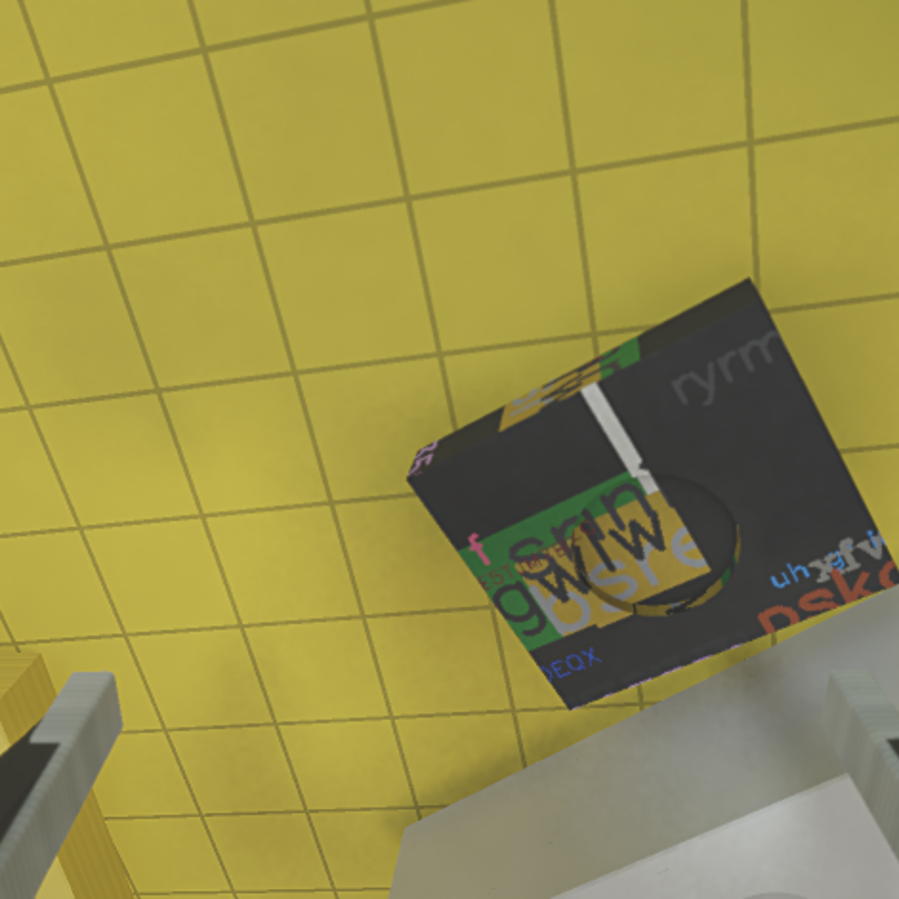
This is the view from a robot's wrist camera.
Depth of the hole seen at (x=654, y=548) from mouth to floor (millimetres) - 3 millimetres
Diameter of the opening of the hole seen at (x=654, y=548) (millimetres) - 28 millimetres
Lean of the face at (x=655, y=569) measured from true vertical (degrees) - 90 deg
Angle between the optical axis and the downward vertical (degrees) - 28 deg
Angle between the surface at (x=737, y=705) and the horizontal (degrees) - 90 deg
